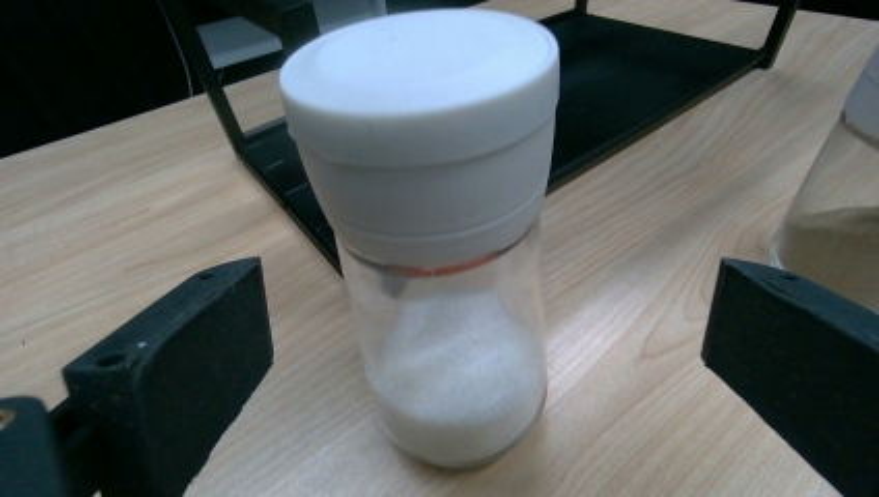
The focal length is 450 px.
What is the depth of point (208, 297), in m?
0.07
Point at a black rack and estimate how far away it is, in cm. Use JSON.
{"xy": [641, 71], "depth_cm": 37.0}
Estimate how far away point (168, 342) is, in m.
0.06
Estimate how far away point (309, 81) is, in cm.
8.5
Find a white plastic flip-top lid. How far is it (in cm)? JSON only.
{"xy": [419, 92], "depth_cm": 7.7}
